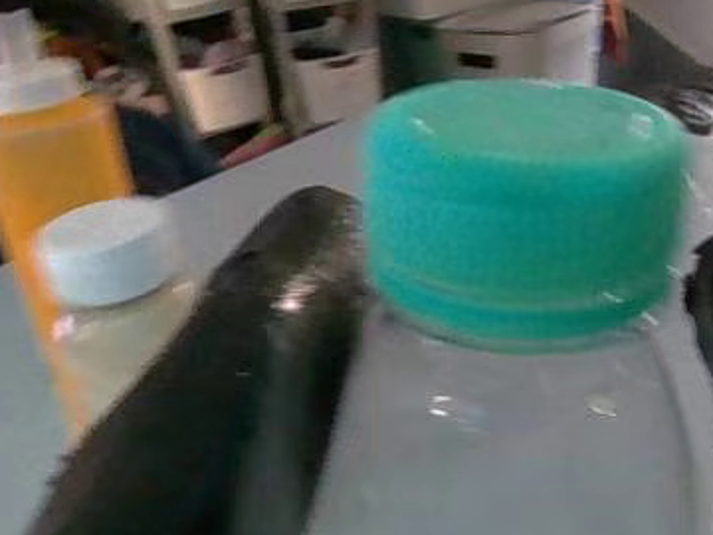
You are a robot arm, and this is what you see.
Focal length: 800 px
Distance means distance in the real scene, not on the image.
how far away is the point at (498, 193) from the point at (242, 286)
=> 2.5 cm
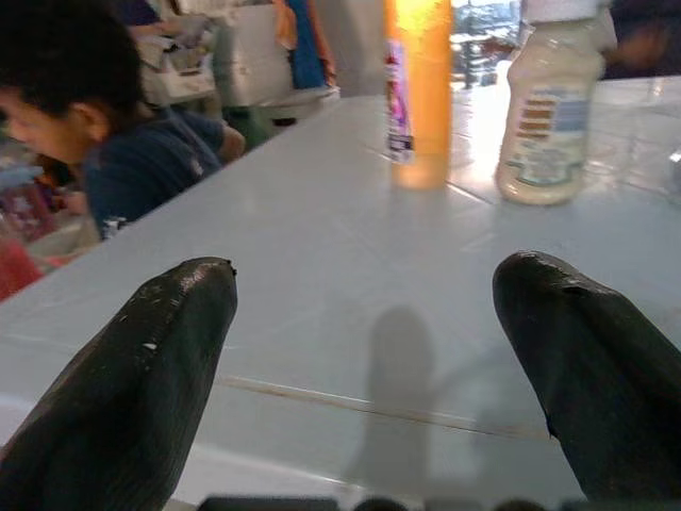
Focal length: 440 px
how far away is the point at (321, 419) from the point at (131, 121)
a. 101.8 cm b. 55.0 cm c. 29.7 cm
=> b.
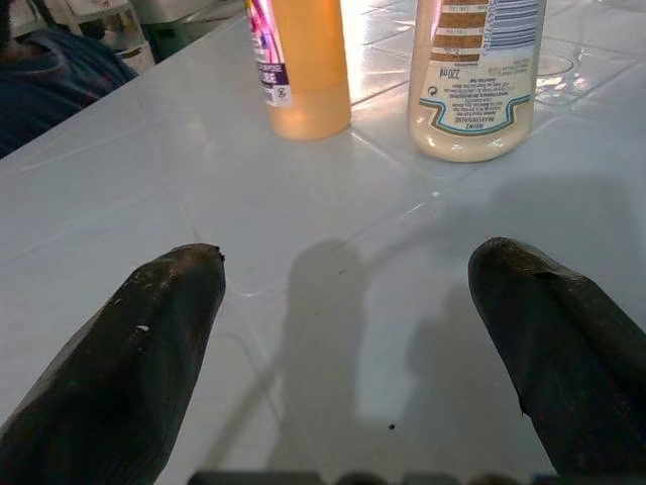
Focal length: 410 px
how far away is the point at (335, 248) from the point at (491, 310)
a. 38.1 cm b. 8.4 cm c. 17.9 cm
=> b.
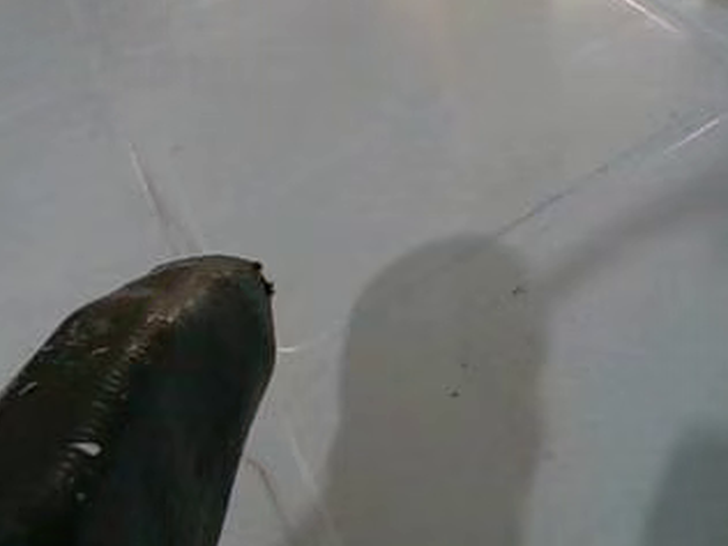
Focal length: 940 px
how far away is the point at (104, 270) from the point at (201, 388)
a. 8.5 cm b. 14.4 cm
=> a.
